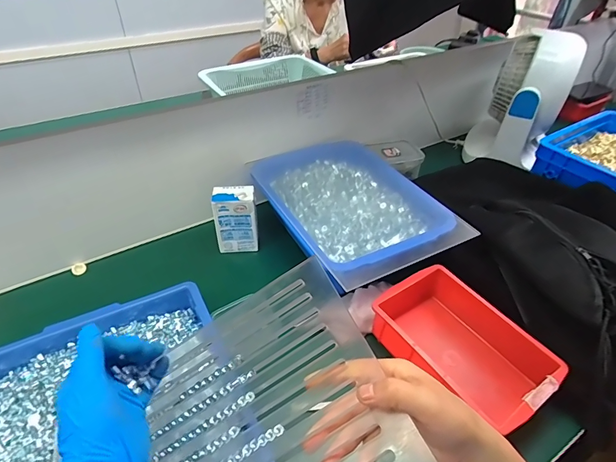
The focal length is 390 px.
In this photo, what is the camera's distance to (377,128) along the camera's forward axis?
0.942 metres

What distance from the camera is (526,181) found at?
0.749 metres

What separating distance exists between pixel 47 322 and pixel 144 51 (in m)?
1.638

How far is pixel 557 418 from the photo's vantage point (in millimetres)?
458

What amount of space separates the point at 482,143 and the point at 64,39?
6.064ft

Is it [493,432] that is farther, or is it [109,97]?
[109,97]

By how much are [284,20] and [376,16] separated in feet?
3.276

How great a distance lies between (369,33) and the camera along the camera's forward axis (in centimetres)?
54.0

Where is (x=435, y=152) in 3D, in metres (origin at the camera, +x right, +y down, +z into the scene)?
(0.301, -0.187, 0.917)

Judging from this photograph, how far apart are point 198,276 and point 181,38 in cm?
151.2

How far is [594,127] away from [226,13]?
1.406 metres

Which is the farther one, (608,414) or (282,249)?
(282,249)

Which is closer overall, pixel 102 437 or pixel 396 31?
pixel 102 437

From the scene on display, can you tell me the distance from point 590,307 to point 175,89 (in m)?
1.957

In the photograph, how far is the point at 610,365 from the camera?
1.456 ft

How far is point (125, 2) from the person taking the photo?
1.677 metres

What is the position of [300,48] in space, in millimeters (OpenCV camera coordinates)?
(-28, -699, 1483)

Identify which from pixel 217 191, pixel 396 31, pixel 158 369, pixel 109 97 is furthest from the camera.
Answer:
pixel 109 97

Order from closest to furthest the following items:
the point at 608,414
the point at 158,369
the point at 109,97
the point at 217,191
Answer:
the point at 158,369
the point at 608,414
the point at 217,191
the point at 109,97

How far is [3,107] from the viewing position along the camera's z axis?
5.940 feet

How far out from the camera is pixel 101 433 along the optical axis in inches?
10.60

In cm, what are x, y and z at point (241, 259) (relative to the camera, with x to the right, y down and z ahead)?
(-11.4, 4.9, 66.2)

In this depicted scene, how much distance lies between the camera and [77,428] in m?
0.269
